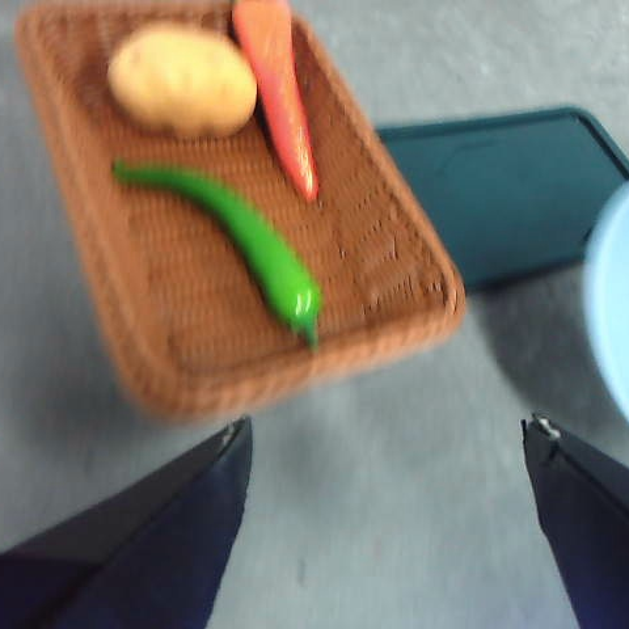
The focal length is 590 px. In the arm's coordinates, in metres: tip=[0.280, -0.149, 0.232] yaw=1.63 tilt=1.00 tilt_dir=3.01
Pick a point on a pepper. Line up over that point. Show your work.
Pepper: pixel (231, 229)
Going straight down, the gripper lands at: (270, 623)
Error right in the image ≈ -0.053 m
Error up in the image ≈ 0.208 m
Image right, in the arm's axes = (cos(yaw), sin(yaw)) = (cos(1.63), sin(1.63)) = (-0.059, 0.998)
Image up, in the arm's axes = (-sin(yaw), cos(yaw)) = (-0.998, -0.059)
Move = error right × image right + error up × image up = -0.053 × (-0.059, 0.998) + 0.208 × (-0.998, -0.059) = (-0.204, -0.065) m
New position = tip + move = (0.280, -0.149) + (-0.204, -0.065) = (0.076, -0.214) m
Length of the move = √((-0.204)² + (-0.065)²) = 0.214 m
Lined up to begin with (within 0.02 m)? 0.214 ≥ 0.02, so no
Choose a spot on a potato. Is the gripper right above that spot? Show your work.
Potato: pixel (182, 81)
Going straight down, the gripper lands at: (270, 623)
Error right in the image ≈ -0.096 m
Error up in the image ≈ 0.289 m
Image right, in the arm's axes = (cos(yaw), sin(yaw)) = (cos(1.63), sin(1.63)) = (-0.059, 0.998)
Image up, in the arm's axes = (-sin(yaw), cos(yaw)) = (-0.998, -0.059)
Move = error right × image right + error up × image up = -0.096 × (-0.059, 0.998) + 0.289 × (-0.998, -0.059) = (-0.283, -0.113) m
New position = tip + move = (0.280, -0.149) + (-0.283, -0.113) = (-0.003, -0.262) m
Length of the move = √((-0.283)² + (-0.113)²) = 0.305 m
Lined up (within 0.02 m)? 0.305 ≥ 0.02, so no
